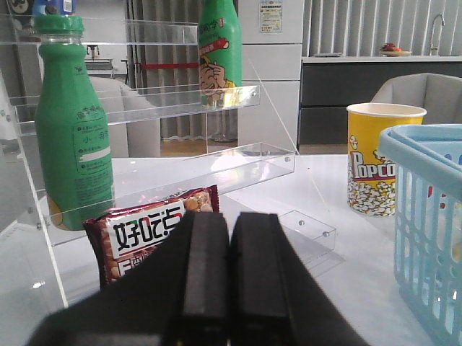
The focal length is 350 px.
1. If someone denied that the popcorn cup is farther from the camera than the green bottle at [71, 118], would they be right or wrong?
Wrong
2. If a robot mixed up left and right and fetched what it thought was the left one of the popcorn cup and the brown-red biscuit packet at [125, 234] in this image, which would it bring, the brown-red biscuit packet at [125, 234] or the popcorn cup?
The popcorn cup
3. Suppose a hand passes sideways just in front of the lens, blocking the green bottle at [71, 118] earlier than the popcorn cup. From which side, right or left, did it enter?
Left
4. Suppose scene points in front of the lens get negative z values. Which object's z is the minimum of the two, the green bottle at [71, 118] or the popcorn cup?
The popcorn cup
